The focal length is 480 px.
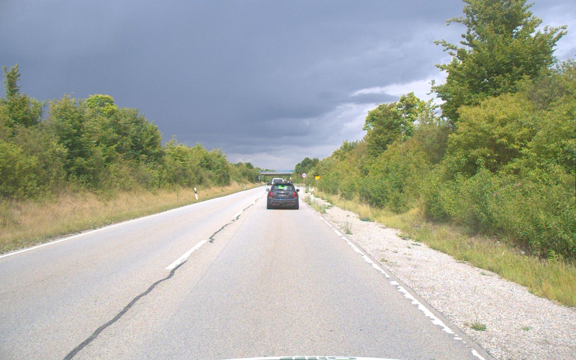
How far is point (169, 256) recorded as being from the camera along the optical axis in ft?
32.4

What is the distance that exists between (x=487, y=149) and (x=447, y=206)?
2.78 m

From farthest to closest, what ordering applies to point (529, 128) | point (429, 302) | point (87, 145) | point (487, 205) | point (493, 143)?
point (87, 145), point (493, 143), point (529, 128), point (487, 205), point (429, 302)

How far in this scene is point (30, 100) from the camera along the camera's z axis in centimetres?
2543

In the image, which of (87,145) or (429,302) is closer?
(429,302)

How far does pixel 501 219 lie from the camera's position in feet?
38.9

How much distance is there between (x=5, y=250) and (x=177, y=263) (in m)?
4.64

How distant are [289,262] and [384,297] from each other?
3096mm

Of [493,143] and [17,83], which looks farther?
[17,83]

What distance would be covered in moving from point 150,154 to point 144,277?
36594mm

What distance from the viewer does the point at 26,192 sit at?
1968 centimetres

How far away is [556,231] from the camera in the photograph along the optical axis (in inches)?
370

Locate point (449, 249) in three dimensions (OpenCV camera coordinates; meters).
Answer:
(4.01, 1.76, 12.40)

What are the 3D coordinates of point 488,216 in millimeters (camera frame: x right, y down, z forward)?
(5115, 991, 12676)

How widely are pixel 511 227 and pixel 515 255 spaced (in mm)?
1684

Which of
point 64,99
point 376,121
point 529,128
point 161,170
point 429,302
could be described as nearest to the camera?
point 429,302

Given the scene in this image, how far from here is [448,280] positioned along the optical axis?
8043 mm

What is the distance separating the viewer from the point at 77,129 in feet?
87.5

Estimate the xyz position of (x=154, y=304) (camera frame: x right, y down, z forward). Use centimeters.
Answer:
(-174, 154, 613)

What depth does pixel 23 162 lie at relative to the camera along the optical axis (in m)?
20.0

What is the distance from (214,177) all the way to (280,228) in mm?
61963

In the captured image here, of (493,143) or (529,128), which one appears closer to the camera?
(529,128)

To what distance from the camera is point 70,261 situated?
919 cm
